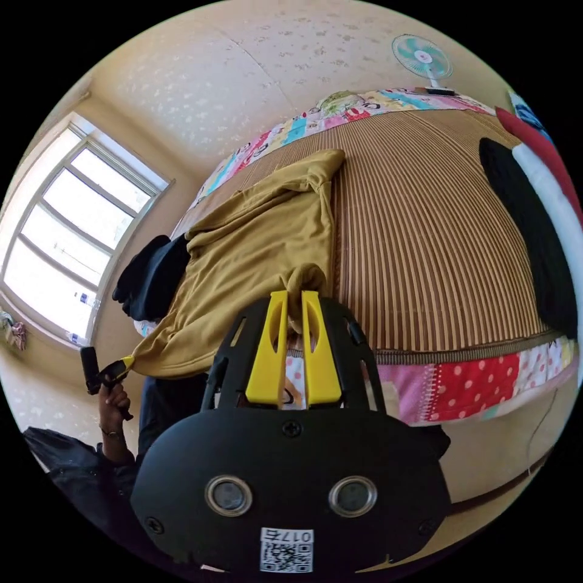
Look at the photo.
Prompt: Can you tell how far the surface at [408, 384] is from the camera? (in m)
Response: 0.14 meters

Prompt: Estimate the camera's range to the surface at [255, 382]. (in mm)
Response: 64 millimeters

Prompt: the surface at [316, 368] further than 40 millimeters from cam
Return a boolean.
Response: True

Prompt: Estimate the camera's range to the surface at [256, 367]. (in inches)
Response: 3 inches

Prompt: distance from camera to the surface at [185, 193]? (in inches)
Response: 59 inches

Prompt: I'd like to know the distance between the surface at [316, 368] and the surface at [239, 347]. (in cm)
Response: 4 centimeters

